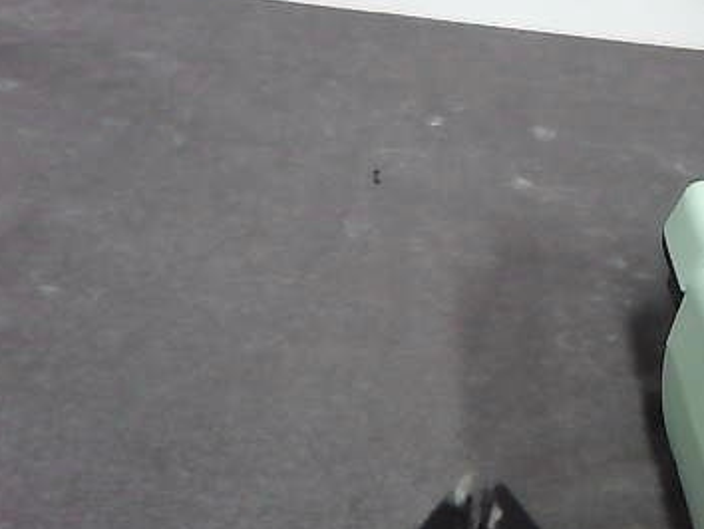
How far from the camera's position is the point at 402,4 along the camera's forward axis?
2.239 feet

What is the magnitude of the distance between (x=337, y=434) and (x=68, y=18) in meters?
0.427

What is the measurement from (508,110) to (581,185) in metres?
0.101

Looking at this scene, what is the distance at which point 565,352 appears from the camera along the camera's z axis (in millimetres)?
337

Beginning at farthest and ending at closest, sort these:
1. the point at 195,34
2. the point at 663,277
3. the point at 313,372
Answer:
the point at 195,34
the point at 663,277
the point at 313,372

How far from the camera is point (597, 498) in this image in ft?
0.892

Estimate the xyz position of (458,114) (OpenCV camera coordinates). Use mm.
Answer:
(63, -89, 533)

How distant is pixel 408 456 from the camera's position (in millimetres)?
286

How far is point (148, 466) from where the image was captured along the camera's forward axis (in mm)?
279

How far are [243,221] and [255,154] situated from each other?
7.0cm

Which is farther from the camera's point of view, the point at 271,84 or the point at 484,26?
the point at 484,26

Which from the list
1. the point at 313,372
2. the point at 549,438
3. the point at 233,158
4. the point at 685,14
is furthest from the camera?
the point at 685,14

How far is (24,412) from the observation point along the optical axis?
11.72 inches

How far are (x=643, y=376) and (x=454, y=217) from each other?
133 millimetres

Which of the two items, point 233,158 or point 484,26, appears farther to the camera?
point 484,26

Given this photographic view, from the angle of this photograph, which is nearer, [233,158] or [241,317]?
[241,317]

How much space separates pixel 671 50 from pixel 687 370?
476 millimetres

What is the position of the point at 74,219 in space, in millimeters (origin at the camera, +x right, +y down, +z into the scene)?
(-115, -18, 402)

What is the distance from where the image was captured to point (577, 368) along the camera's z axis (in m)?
0.328

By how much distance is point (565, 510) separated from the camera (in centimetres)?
26.7

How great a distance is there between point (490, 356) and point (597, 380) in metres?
0.041

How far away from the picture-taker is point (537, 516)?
0.869 feet

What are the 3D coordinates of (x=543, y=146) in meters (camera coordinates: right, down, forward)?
(0.108, -0.067, 0.504)
